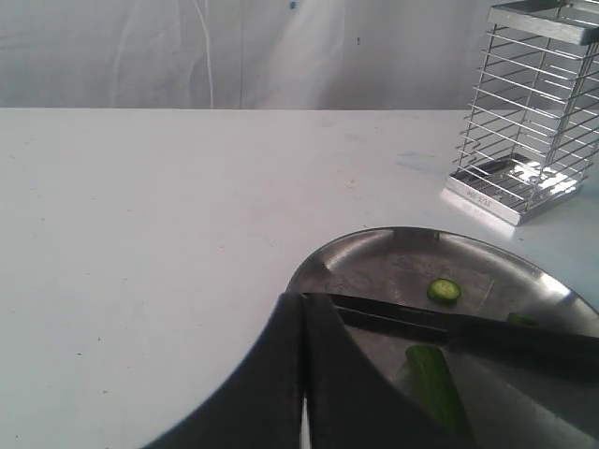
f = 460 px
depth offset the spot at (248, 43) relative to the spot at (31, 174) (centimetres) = 20.5
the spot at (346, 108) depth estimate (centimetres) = 79.1
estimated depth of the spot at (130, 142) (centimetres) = 58.6
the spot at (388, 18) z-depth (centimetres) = 72.4
